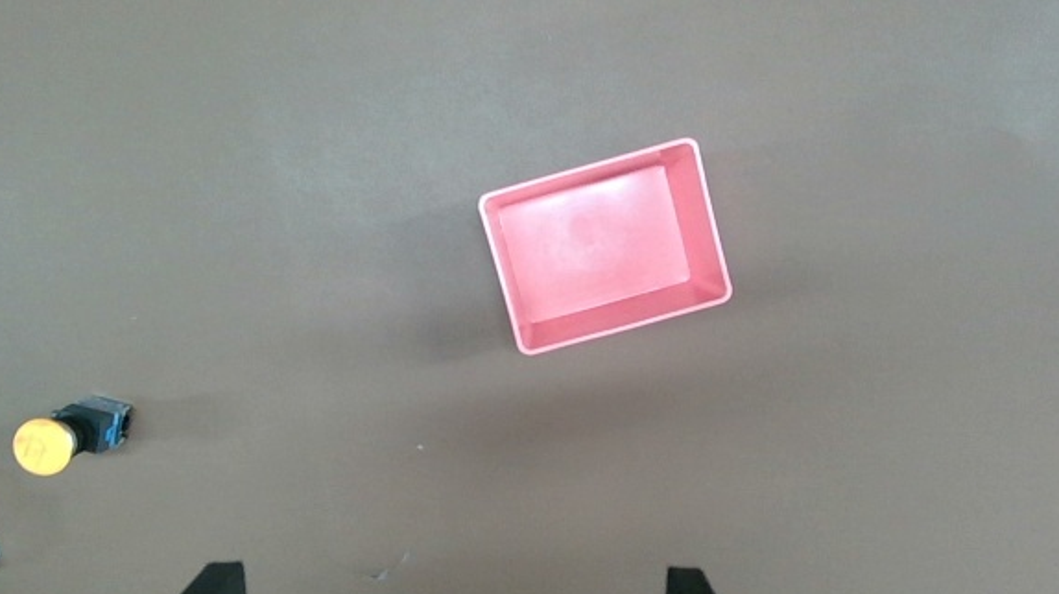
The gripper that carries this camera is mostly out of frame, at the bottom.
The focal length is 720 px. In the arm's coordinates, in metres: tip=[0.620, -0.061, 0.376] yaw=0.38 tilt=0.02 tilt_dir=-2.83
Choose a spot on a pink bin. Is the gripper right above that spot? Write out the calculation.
Pink bin: pixel (606, 248)
Where the gripper would land: (500, 347)
Offset right in the picture ≈ 0.079 m
Offset up in the picture ≈ 0.074 m
Picture right, in the arm's axes = (cos(yaw), sin(yaw)) = (cos(0.38), sin(0.38)) = (0.929, 0.371)
Picture up, in the arm's axes = (-sin(yaw), cos(yaw)) = (-0.371, 0.929)
Move = offset right × picture right + offset up × picture up = 0.079 × (0.929, 0.371) + 0.074 × (-0.371, 0.929) = (0.046, 0.098) m
New position = tip + move = (0.620, -0.061) + (0.046, 0.098) = (0.666, 0.037) m
Length of the move = √(0.046² + 0.098²) = 0.108 m
Lined up (within 0.02 m)? 0.108 ≥ 0.02, so no
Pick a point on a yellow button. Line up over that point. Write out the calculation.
Yellow button: pixel (45, 441)
Where the gripper would land: (500, 347)
Offset right in the picture ≈ -0.302 m
Offset up in the picture ≈ -0.049 m
Picture right, in the arm's axes = (cos(yaw), sin(yaw)) = (cos(0.38), sin(0.38)) = (0.929, 0.371)
Picture up, in the arm's axes = (-sin(yaw), cos(yaw)) = (-0.371, 0.929)
Move = offset right × picture right + offset up × picture up = -0.302 × (0.929, 0.371) + (-0.049) × (-0.371, 0.929) = (-0.262, -0.158) m
New position = tip + move = (0.620, -0.061) + (-0.262, -0.158) = (0.358, -0.219) m
Length of the move = √((-0.262)² + (-0.158)²) = 0.306 m
Lined up before the move (within 0.02 m)? 0.306 ≥ 0.02, so no
